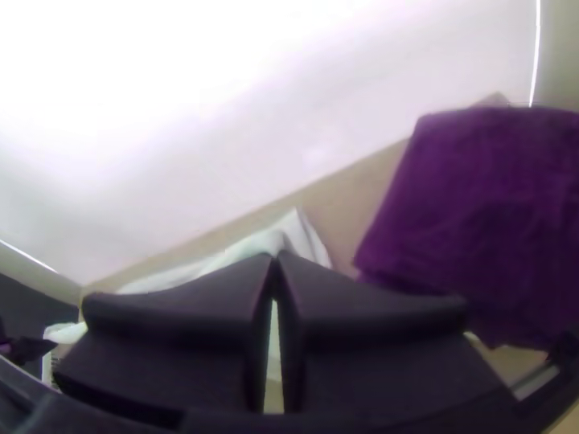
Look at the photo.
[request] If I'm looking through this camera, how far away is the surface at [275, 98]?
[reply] 46.9 centimeters
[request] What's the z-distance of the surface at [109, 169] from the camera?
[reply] 52.2 centimeters
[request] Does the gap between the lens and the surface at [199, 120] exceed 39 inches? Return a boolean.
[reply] false
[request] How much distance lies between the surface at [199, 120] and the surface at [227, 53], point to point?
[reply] 14.2 centimeters
